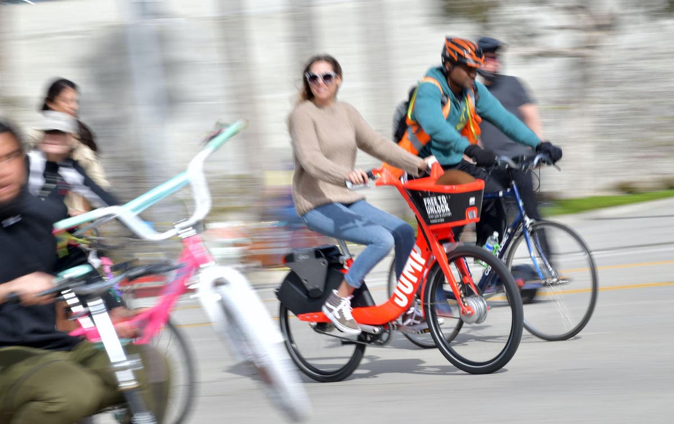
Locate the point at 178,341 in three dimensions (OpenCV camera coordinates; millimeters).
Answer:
(-847, 691, 9758)

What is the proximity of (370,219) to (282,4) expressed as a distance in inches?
666

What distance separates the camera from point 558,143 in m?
25.8

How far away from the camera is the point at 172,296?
8320 mm

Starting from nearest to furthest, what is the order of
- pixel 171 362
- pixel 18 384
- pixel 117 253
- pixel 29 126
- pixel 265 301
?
pixel 18 384 < pixel 171 362 < pixel 117 253 < pixel 265 301 < pixel 29 126

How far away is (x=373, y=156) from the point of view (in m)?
11.6

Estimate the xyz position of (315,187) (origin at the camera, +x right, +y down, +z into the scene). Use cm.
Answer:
(-13, -15, 1134)

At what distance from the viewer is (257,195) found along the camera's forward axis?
69.9 feet

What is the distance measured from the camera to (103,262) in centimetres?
1227

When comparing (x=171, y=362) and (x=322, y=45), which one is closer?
(x=171, y=362)

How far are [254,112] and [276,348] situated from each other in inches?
562

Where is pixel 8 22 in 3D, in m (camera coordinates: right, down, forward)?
(-3.90, -2.25, 21.64)

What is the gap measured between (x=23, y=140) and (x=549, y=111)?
63.3 feet

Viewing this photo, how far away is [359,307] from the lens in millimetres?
11258

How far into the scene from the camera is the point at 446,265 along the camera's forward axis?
10.8 metres

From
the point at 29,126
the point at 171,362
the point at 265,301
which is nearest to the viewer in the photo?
the point at 171,362

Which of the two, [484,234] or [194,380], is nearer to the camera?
[194,380]

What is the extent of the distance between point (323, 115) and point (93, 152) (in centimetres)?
334

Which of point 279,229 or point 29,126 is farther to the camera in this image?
point 29,126

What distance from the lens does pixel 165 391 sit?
8.00 m

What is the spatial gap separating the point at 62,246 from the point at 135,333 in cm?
64

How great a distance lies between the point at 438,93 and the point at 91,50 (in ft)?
51.0

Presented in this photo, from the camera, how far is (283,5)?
27.9 meters
